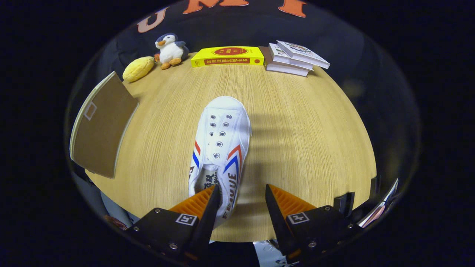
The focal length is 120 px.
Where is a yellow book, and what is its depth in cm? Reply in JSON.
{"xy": [225, 55], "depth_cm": 33.3}
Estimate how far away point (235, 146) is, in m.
0.16
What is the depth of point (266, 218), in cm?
15.6
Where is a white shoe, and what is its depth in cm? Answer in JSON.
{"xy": [225, 132], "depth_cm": 17.0}
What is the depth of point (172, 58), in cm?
33.6
